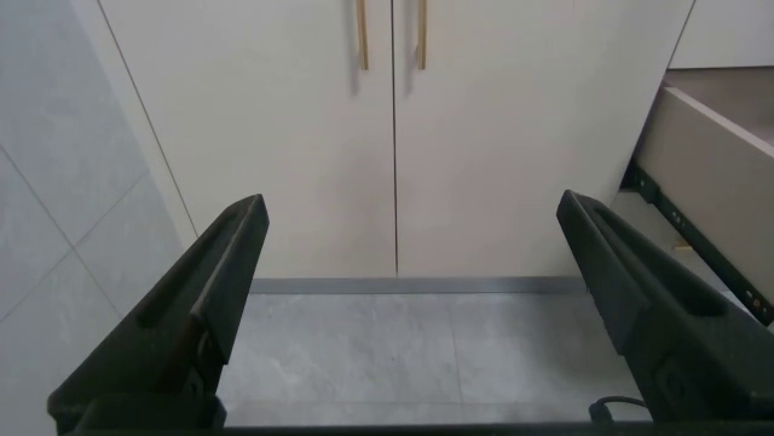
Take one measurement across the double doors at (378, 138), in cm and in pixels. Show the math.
Real size ≈ 77.0 cm
Edge pixels: (159, 138), (636, 138)
Size in the image = 636 - 159 = 477 px
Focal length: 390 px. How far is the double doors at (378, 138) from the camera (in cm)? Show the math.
Distance = focal length * real size / size in the image = 390 * 77.0 / 477 = 63.0 cm
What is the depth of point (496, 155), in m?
0.64
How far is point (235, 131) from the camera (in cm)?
62.5
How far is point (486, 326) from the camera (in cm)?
85.2
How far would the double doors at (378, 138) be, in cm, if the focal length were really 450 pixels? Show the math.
Distance = focal length * real size / size in the image = 450 * 77.0 / 477 = 72.6 cm
